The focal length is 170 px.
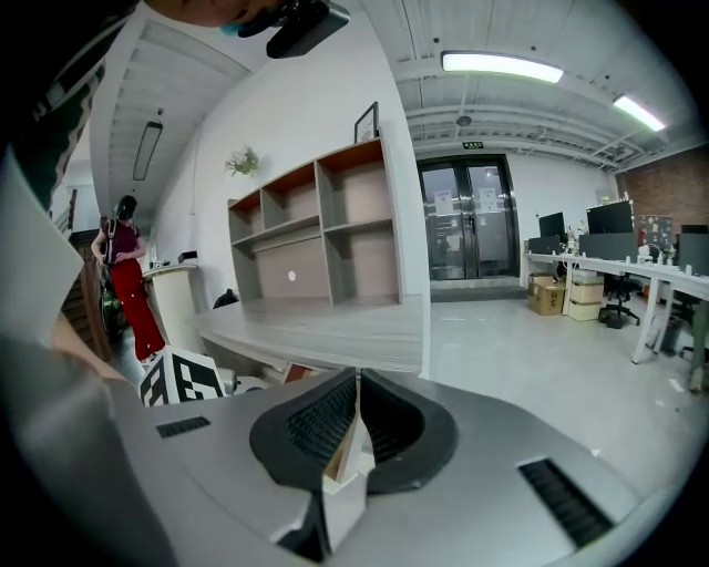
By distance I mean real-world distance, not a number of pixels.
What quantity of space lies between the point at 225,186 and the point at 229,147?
1.295 feet

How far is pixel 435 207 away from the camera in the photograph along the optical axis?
3.409 m

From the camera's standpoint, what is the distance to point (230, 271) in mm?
1270

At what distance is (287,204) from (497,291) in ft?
13.780

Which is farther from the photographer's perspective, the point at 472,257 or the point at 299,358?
the point at 472,257

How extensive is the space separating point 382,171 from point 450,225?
136.22 inches

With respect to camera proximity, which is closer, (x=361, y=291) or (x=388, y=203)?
(x=388, y=203)

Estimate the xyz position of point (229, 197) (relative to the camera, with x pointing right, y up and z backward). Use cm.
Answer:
(-106.5, 71.9, -113.5)

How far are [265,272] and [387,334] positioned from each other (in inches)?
40.36

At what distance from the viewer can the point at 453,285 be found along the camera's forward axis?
3479 mm

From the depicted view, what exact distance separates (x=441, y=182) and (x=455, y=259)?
1816mm

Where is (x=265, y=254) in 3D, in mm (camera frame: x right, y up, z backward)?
(-619, 194, -1061)

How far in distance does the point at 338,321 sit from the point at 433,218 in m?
3.834

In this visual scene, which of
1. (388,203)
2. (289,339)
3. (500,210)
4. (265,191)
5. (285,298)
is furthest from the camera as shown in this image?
(500,210)

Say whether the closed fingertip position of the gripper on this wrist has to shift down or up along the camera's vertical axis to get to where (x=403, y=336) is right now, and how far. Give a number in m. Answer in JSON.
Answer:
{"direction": "down", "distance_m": 0.069}

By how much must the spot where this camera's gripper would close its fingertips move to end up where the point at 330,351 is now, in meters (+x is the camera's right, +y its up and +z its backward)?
(-0.045, -0.091, -0.225)

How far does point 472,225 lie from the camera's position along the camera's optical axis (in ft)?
10.530

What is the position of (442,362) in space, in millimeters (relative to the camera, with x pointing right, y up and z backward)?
(950, -879, -1607)

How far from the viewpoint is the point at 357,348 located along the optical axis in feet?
1.097

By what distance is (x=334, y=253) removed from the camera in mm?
773

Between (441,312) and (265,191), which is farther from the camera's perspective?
(441,312)

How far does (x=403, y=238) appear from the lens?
71.6cm

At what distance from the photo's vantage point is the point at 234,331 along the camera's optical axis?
1.608 feet

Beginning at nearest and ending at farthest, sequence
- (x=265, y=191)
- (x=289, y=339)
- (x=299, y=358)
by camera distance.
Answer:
(x=299, y=358) → (x=289, y=339) → (x=265, y=191)

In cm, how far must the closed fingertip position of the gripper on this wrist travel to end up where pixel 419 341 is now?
26.8

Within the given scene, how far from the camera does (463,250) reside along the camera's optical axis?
339.0 centimetres

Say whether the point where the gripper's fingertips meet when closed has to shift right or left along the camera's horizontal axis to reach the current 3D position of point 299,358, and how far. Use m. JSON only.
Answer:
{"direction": "left", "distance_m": 0.110}
